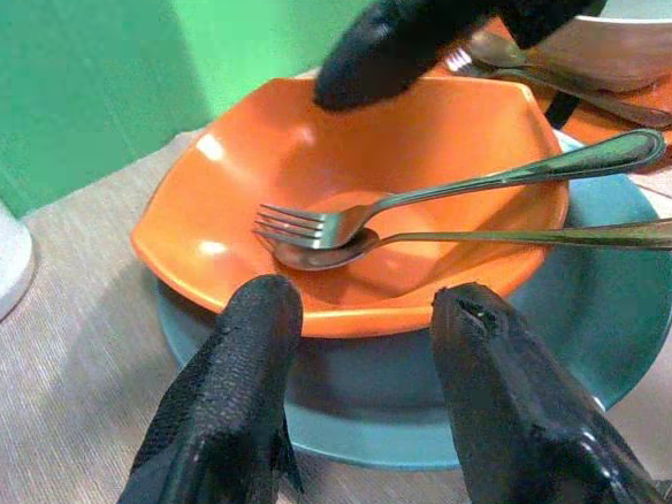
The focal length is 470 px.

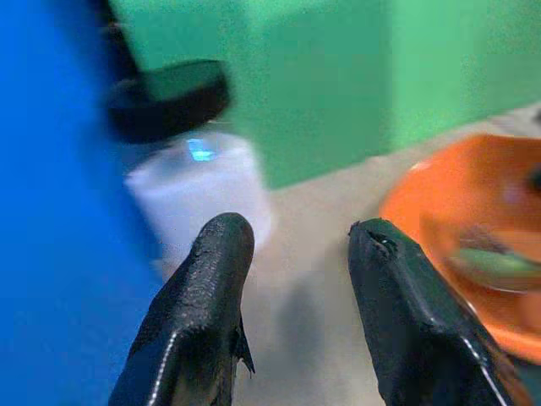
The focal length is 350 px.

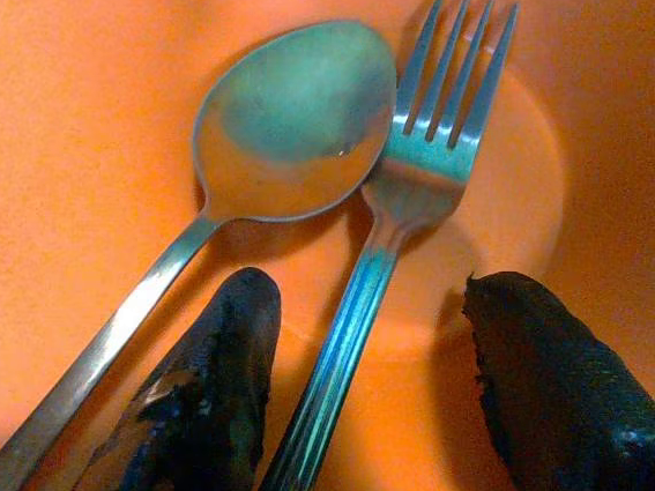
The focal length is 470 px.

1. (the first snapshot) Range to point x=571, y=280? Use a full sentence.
Point x=571, y=280 appears at a camera distance of 21.0 centimeters.
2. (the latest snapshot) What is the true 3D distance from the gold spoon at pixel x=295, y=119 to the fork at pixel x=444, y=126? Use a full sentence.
The 3D distance between the gold spoon at pixel x=295, y=119 and the fork at pixel x=444, y=126 comes to 4.1 centimeters.
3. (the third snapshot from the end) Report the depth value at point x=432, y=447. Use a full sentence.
The distance from the camera to point x=432, y=447 is 14.8 centimeters.
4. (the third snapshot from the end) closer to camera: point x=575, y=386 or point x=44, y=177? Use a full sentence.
Checking point x=575, y=386 against point x=44, y=177, the one with less depth is point x=575, y=386.
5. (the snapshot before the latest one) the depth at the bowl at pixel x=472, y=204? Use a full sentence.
Along the camera's viewing axis, the bowl at pixel x=472, y=204 is 25.9 centimeters out.
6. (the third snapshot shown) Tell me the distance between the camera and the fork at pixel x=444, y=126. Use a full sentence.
The fork at pixel x=444, y=126 appears at a camera distance of 11.5 centimeters.
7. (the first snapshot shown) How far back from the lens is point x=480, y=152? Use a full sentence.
Point x=480, y=152 is at a depth of 22.9 centimeters.
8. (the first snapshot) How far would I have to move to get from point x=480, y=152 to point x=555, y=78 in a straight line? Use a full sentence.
As the crow flies, point x=480, y=152 to point x=555, y=78 is 14.8 centimeters.
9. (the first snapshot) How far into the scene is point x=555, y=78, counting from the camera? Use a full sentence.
Along the camera's viewing axis, point x=555, y=78 is 32.9 centimeters out.
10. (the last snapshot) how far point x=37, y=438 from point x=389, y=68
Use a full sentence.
A string stretched from point x=37, y=438 to point x=389, y=68 would measure 11.8 centimeters.
